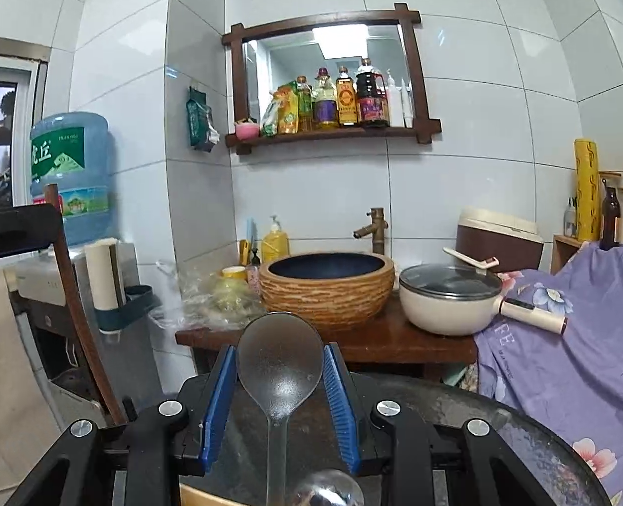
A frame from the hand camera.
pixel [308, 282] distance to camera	70.3 cm.
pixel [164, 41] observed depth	67.5 cm.
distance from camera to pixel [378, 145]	101.7 cm.
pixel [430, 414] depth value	42.4 cm.
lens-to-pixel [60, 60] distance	68.7 cm.
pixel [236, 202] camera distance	115.2 cm.
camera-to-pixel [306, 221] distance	111.6 cm.
